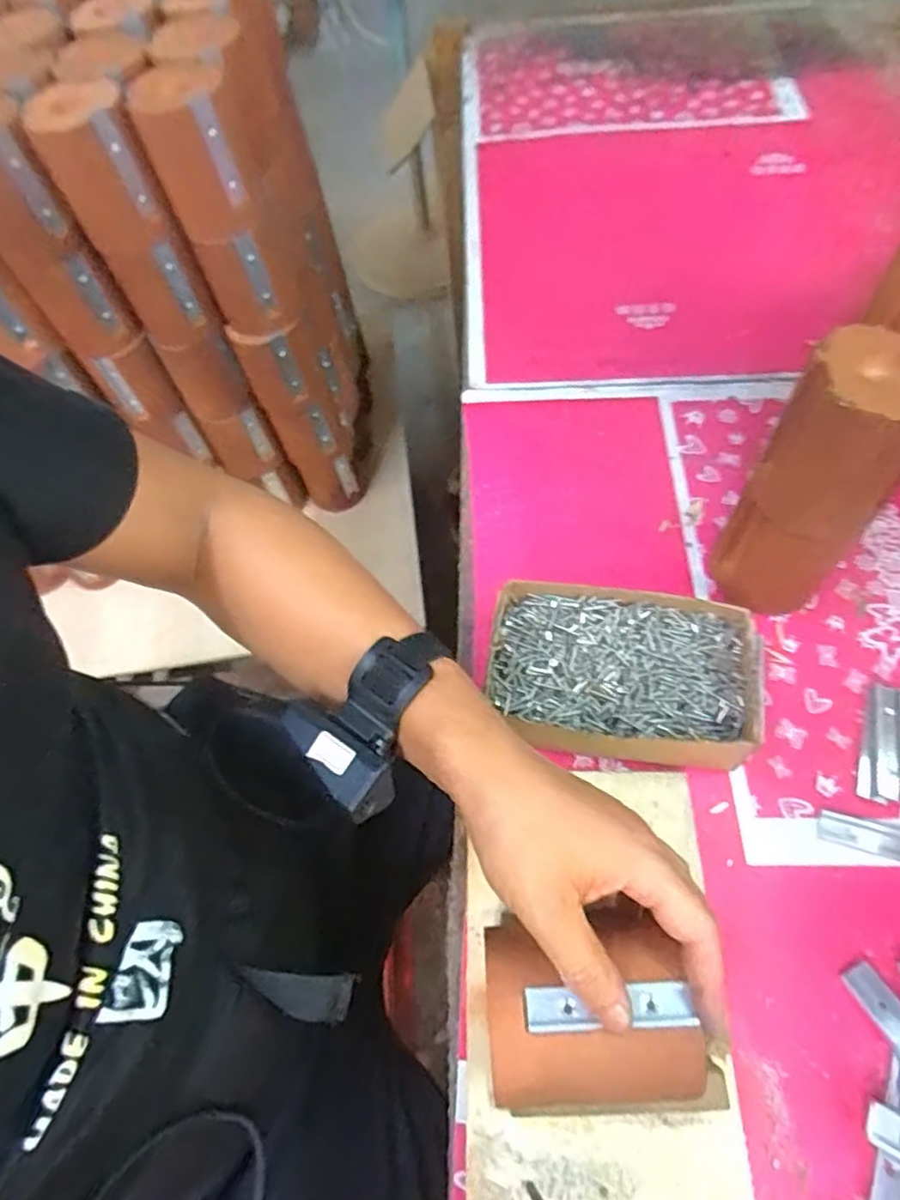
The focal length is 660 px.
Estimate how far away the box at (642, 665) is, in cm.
45.4
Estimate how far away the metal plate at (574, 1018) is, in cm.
31.1
